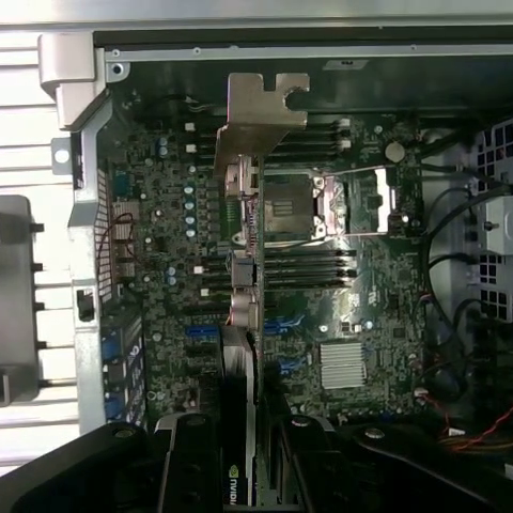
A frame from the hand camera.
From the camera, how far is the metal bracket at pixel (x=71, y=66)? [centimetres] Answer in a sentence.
The metal bracket at pixel (x=71, y=66) has a depth from the camera of 25.5 centimetres.
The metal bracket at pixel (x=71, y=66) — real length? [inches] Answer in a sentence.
Lengthwise, the metal bracket at pixel (x=71, y=66) comes in at around 2.2 inches.
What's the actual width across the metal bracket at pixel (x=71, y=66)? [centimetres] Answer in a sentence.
The metal bracket at pixel (x=71, y=66) measures 4.0 centimetres across.
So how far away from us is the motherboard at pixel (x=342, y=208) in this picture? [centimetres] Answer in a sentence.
Along the camera's viewing axis, the motherboard at pixel (x=342, y=208) is 41.3 centimetres out.
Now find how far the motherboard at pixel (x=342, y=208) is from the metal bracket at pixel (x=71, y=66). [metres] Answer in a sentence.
distance from the metal bracket at pixel (x=71, y=66) to the motherboard at pixel (x=342, y=208) is roughly 0.272 metres
